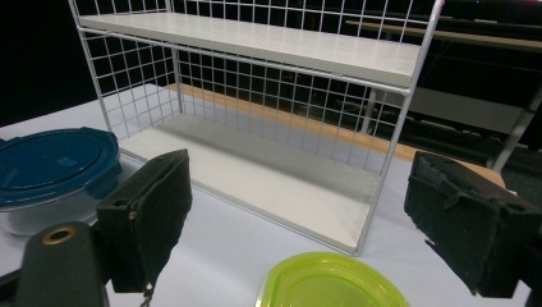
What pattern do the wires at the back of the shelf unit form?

They form a grid of small squares or rectangles.

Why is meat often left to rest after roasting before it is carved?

Resting helps the meat hold on to its juices when it is cut.

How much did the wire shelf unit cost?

The photo doesn't show its price, so I can't tell.

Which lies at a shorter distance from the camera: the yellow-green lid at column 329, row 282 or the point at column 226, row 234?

The closer one is the yellow-green lid at column 329, row 282.

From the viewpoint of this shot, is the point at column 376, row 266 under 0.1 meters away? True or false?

false

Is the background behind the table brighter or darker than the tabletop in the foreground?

Much darker

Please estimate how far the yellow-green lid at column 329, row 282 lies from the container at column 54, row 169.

About 0.310 meters, straight-line.

